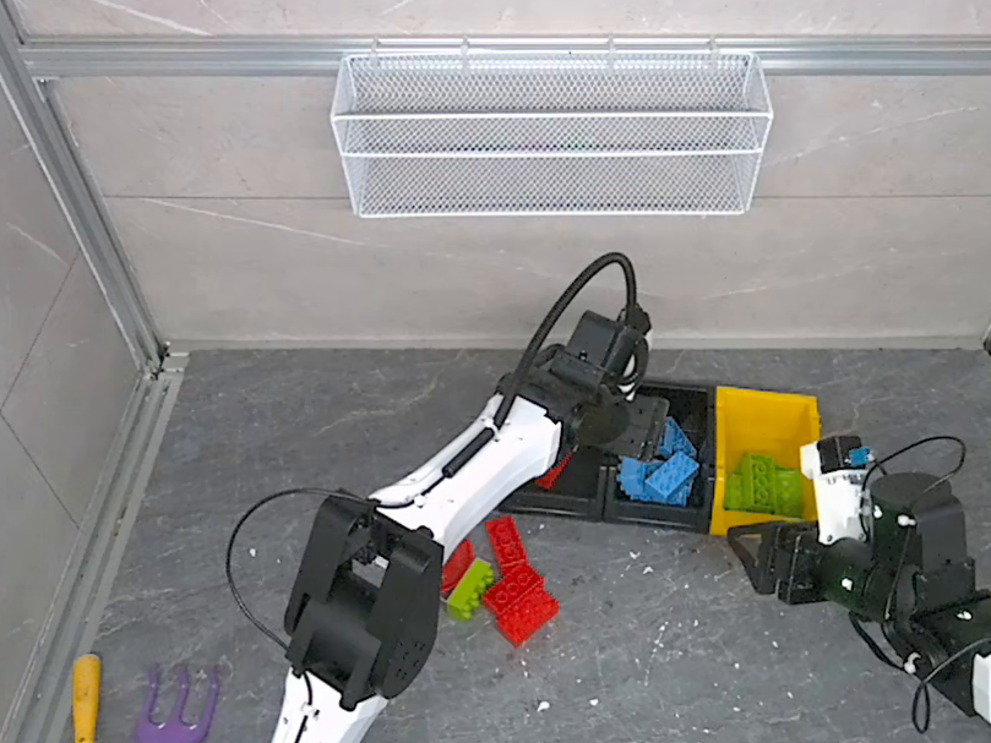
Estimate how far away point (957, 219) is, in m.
1.115
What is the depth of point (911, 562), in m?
0.661
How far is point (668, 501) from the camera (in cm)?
103.1
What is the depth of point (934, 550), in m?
0.655
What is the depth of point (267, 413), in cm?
115.8
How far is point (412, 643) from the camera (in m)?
0.612
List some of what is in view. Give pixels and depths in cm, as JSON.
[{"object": "white wire mesh basket", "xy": [406, 129], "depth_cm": 91.9}, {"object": "green lego beside arch", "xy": [475, 582], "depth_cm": 97.1}]
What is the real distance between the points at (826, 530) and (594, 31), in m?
0.560
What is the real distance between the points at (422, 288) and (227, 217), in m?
0.256
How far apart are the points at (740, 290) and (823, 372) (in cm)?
16.0
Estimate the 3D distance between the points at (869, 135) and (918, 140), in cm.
6.1
